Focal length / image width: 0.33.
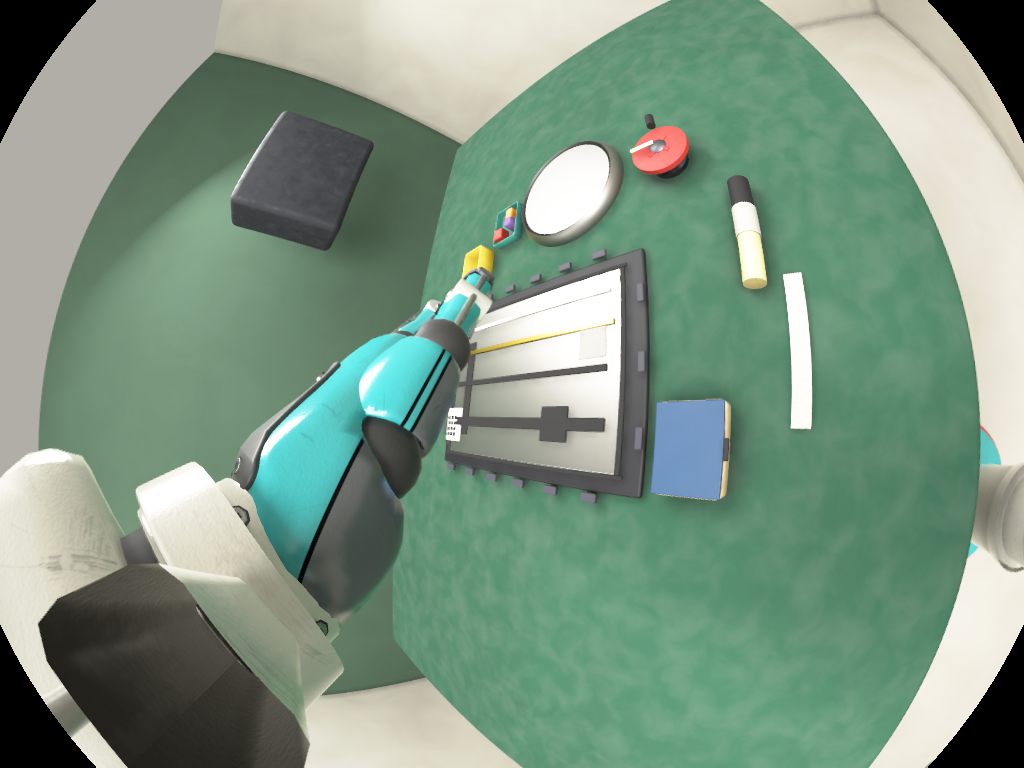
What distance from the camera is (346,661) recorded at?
4.151ft

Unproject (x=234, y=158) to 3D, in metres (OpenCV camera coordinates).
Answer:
(-1.415, -1.150, 1.050)

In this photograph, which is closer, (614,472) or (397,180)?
(614,472)

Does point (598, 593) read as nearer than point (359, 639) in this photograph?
Yes

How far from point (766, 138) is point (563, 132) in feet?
1.481

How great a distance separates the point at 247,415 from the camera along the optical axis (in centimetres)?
116.8

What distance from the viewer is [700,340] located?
13.38 inches

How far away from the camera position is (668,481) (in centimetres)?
31.5

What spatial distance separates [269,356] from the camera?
125.1 cm

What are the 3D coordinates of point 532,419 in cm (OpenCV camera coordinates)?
(3.0, 5.2, 50.1)

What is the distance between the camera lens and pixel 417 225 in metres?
1.779

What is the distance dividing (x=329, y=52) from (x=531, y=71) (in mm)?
1216

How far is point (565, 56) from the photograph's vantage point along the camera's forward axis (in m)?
1.232

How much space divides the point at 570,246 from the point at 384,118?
2049mm

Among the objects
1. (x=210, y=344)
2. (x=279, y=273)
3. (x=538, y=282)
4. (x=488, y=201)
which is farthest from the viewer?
(x=279, y=273)

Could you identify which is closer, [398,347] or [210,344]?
[398,347]

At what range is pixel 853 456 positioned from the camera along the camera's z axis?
0.192 m

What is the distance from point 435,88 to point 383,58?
394 mm

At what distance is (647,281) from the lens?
1.328ft

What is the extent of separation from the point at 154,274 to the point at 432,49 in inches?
71.67

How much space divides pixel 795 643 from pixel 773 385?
26.8 centimetres

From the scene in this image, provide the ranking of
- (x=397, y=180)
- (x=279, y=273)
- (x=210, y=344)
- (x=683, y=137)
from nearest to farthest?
(x=683, y=137) → (x=210, y=344) → (x=279, y=273) → (x=397, y=180)

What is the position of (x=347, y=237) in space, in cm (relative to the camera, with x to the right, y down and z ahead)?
(-84.8, -75.5, 150.6)
